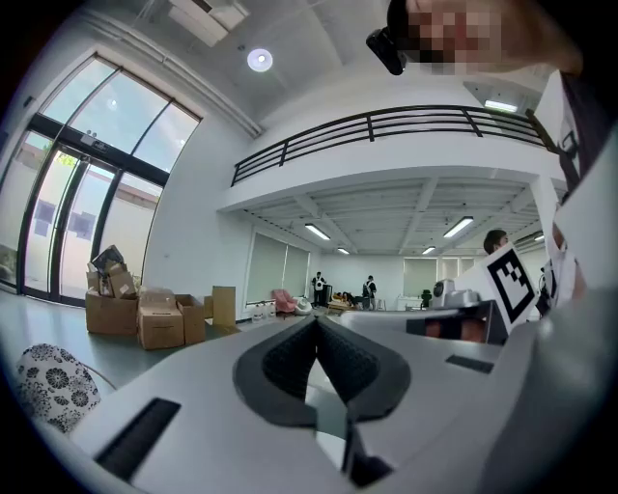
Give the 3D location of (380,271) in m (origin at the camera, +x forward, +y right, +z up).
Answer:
(6.002, 3.080, -1.136)

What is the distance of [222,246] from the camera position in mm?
3034

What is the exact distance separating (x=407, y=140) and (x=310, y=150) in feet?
4.84

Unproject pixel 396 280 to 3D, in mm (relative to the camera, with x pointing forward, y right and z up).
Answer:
(5643, 3661, -1479)

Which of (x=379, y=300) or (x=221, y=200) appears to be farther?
(x=379, y=300)

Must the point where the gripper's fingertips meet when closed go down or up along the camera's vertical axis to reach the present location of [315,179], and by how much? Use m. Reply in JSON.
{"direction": "up", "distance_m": 0.870}

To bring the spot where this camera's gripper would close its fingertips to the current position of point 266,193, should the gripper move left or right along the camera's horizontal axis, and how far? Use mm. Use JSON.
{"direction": "left", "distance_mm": 672}

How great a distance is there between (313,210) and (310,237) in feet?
9.22

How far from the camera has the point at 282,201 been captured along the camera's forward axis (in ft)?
9.19

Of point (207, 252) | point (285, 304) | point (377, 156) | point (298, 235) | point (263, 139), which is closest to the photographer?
point (377, 156)

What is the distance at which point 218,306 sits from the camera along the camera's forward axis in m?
2.76

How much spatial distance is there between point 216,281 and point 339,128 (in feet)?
12.43

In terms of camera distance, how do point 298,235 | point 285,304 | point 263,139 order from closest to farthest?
1. point 263,139
2. point 285,304
3. point 298,235

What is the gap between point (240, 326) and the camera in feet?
10.09

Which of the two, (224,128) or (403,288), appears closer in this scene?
(224,128)

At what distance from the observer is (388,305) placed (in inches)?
217.37

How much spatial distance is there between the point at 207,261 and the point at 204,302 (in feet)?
2.80

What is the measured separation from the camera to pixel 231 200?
102.47 inches

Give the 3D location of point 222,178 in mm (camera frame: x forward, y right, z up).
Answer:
(2939, -2063, 1570)

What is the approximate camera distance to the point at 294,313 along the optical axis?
474.7 centimetres

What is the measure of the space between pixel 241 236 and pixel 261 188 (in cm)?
176.9

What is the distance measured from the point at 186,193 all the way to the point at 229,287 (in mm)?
2242

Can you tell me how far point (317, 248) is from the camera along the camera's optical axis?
7083 millimetres

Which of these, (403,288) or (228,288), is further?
(403,288)

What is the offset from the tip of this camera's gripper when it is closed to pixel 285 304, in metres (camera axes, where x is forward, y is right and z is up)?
(4.286, -0.812, -1.806)

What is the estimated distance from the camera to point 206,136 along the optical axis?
241.9cm

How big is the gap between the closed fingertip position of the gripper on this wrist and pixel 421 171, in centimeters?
177.4
